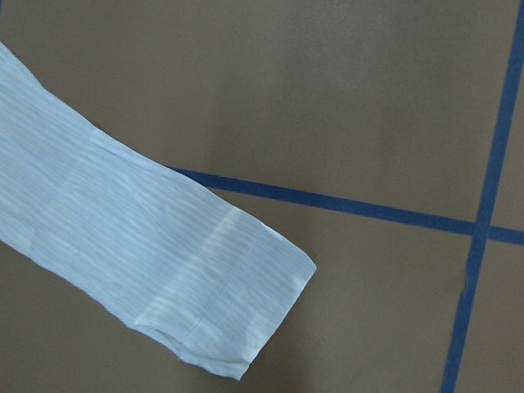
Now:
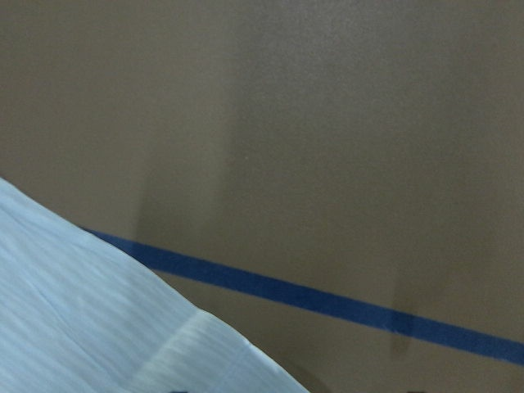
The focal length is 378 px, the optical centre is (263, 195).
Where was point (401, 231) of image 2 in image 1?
[351, 151]
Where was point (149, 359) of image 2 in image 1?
[208, 238]
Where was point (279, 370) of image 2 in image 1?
[283, 239]
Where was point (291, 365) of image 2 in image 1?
[290, 238]
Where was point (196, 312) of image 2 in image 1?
[232, 208]
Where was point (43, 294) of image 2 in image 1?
[146, 205]
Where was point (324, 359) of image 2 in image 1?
[310, 232]
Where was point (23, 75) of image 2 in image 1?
[126, 83]
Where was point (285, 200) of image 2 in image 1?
[279, 139]
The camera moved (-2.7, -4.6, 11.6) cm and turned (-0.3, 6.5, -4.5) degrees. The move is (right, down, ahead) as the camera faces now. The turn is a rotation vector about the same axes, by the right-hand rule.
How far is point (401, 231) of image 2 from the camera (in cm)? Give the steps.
In image 1: (351, 151)
Lens distortion: small
With the camera's turn undone = (351, 151) rotated by (0.3, -6.5, 4.5) degrees = (310, 155)
Disparity in x = 310 - 401 = -91 px
Pixels from centre = 310 - 263 = 47 px
Depth = (focal length * move right - pixels from centre * move ahead) / disparity = (378 * (-2.7) - 47 * 11.6) / (-91) = (-1020.6 - 545.2) / (-91) = -1565.8 / (-91) = 17.2 cm
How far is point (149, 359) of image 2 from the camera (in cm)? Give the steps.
In image 1: (208, 238)
Lens distortion: small
With the camera's turn undone = (208, 238) rotated by (0.3, -6.5, 4.5) degrees = (160, 231)
Disparity in y = 231 - 359 = -128 px
Pixels from centre = 231 - 195 = 36 px
Depth = (focal length * move down - pixels from centre * move ahead) / disparity = (378 * (-4.6) - 36 * 11.6) / (-128) = (-1738.8 - 417.6) / (-128) = -2156.4 / (-128) = 16.8 cm
